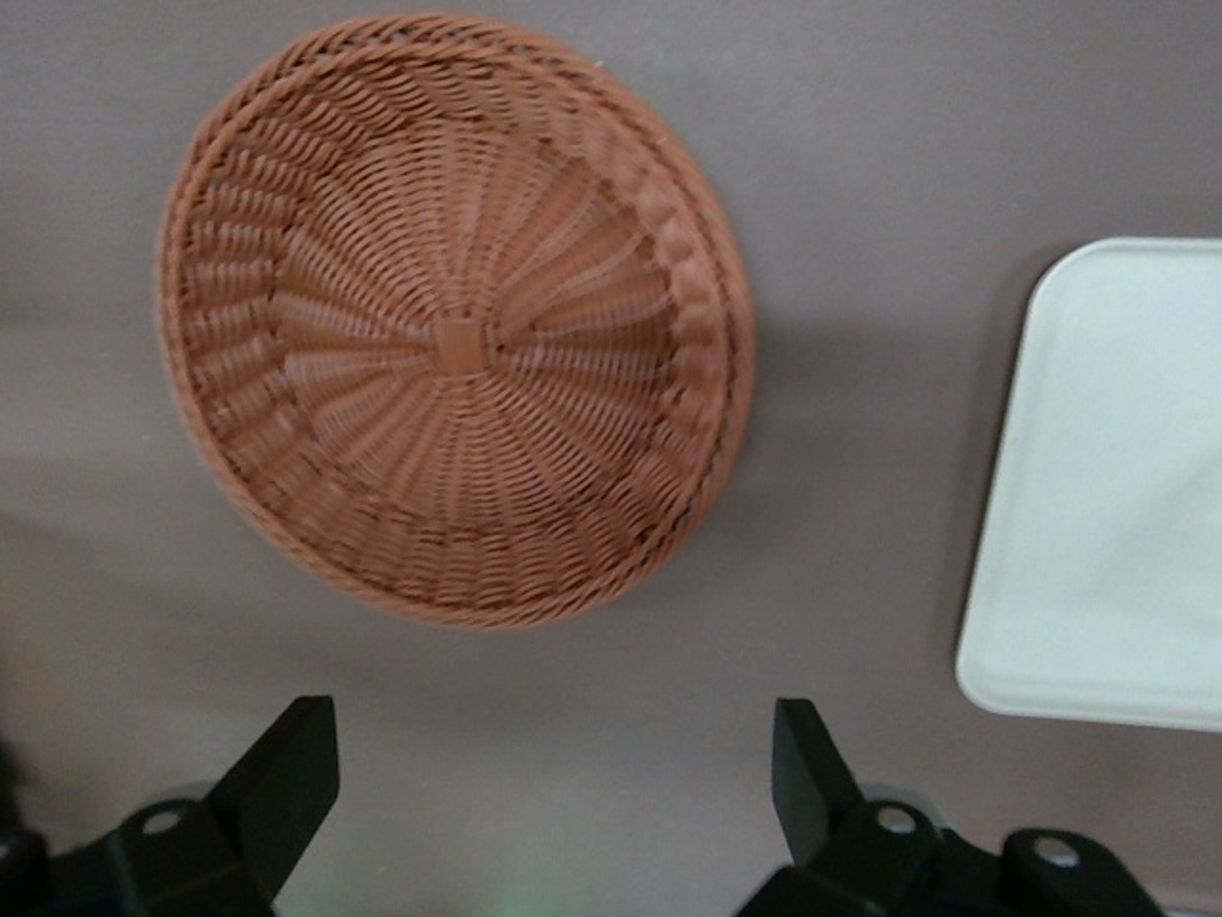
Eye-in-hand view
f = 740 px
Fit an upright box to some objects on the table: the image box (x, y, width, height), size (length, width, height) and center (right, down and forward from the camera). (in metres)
brown wicker basket: [160, 15, 594, 612], [0.280, 0.277, 0.060], [-0.075, -0.055, 0.377] m

